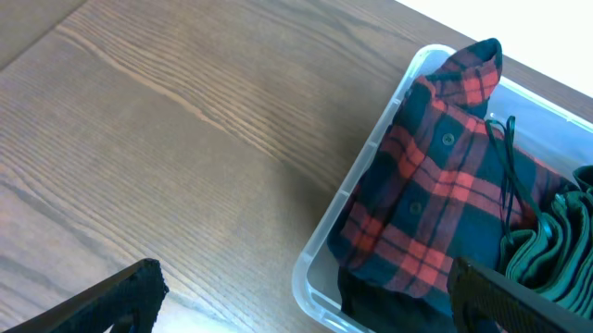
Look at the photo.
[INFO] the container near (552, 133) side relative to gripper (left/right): Right.
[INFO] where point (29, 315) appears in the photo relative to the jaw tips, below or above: Below.
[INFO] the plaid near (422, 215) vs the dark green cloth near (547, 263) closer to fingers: The plaid.
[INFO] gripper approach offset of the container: 8.3 inches.
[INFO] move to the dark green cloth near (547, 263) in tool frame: 7.7 inches to the right, then 3.9 inches down, then 4.2 inches forward.
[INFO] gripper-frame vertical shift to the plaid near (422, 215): 2.8 inches down.
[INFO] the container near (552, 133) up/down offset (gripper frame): 1.1 inches down.
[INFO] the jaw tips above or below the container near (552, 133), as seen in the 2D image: Below.
